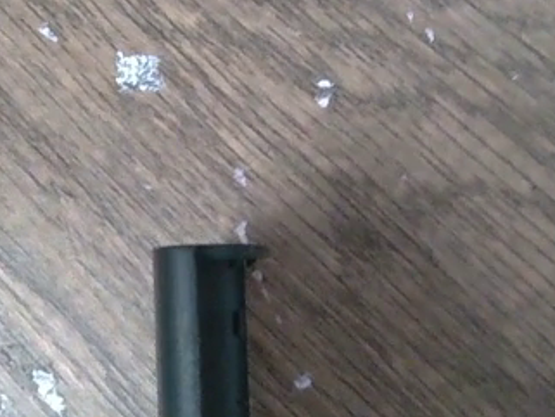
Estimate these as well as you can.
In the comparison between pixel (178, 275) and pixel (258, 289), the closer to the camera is pixel (178, 275).
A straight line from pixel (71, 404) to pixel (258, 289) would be 1.5 inches long.
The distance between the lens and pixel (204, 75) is 4.4 inches.
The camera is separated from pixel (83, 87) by 4.5 inches.
